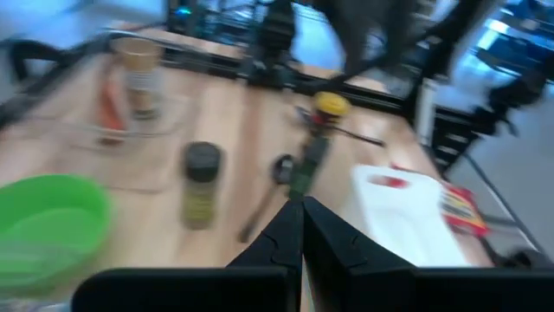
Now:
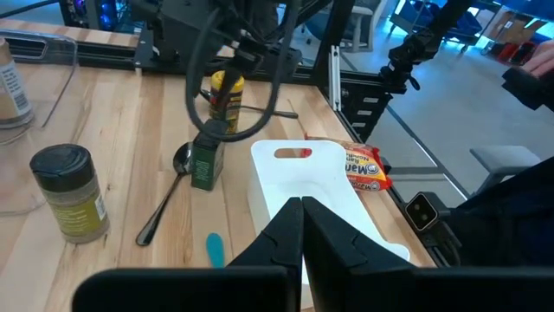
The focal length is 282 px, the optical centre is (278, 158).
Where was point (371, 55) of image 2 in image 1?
[449, 89]
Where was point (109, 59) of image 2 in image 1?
[219, 67]
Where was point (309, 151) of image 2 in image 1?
[404, 182]
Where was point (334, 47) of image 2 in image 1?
[427, 79]
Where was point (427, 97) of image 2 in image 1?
[507, 141]
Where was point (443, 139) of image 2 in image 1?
[523, 190]
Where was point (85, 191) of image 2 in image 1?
[213, 185]
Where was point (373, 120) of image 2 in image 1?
[452, 160]
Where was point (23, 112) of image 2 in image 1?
[155, 106]
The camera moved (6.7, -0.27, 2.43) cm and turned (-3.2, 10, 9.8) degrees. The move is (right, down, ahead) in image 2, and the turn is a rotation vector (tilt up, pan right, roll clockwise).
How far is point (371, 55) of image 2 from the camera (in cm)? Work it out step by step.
Match in image 1: (449, 89)
Lens distortion: small
Corrected for the turn = (449, 89) rotated by (3.2, -10, -9.8) degrees = (376, 56)
Parallax in x = 376 - 371 = 5 px, too small to triangulate
Depth by eye ~ 302.3 cm
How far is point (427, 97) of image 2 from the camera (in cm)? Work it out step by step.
Match in image 1: (507, 141)
Lens distortion: small
Corrected for the turn = (507, 141) rotated by (3.2, -10, -9.8) degrees = (430, 97)
Parallax in x = 430 - 427 = 3 px, too small to triangulate
Depth by eye ~ 298.7 cm
